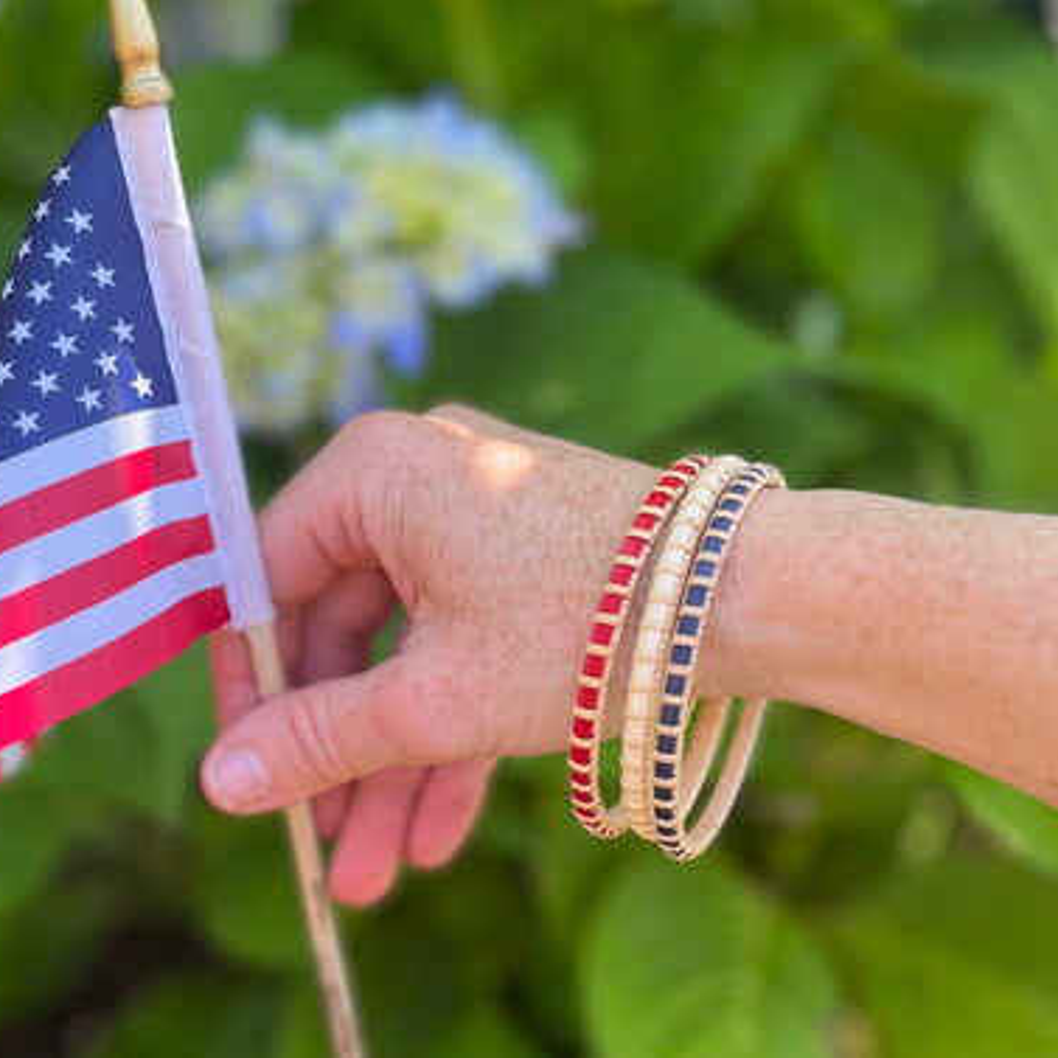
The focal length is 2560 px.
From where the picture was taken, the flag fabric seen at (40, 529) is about 43.8 cm away.
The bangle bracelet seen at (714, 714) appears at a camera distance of 46.5 cm.
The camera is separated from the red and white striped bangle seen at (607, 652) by 42.6 cm.
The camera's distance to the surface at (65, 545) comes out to 44.1 cm.
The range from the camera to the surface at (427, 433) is 46.4 cm.
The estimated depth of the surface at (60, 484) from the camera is 43.9 cm.
